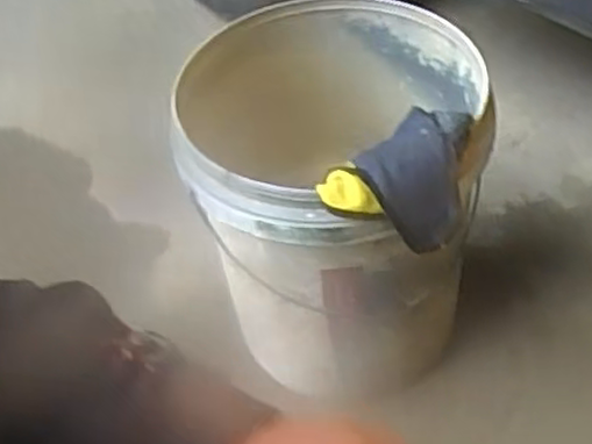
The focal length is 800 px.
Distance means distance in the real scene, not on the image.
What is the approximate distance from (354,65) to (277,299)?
288mm

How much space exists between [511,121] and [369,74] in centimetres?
40.1

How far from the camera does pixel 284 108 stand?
94.0 cm

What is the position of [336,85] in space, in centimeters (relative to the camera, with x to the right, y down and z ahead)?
(4.7, -15.7, 92.0)

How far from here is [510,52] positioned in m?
1.292

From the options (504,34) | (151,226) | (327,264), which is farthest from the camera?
(504,34)

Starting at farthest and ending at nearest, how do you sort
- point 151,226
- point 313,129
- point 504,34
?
point 504,34, point 151,226, point 313,129

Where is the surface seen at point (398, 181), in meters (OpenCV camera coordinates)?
(0.083, -0.033, 0.653)

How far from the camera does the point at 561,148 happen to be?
1164 mm

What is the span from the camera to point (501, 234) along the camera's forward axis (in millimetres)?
1105

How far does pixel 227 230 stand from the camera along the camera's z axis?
0.763 metres

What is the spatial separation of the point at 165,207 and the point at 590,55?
27.78 inches

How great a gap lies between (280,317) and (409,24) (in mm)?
337

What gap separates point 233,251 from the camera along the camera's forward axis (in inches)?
30.33

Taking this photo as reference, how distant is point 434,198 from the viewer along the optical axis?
0.662 meters

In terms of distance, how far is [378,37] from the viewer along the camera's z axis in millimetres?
885

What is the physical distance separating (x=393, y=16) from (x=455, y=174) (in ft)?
0.850

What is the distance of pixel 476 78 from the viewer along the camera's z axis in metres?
0.789

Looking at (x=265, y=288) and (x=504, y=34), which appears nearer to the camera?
(x=265, y=288)

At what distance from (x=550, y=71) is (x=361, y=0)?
0.531 meters

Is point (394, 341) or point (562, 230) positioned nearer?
point (394, 341)

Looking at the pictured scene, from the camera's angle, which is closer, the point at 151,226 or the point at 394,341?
the point at 394,341

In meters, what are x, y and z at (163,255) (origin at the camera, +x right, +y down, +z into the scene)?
(-0.192, 0.048, 1.158)
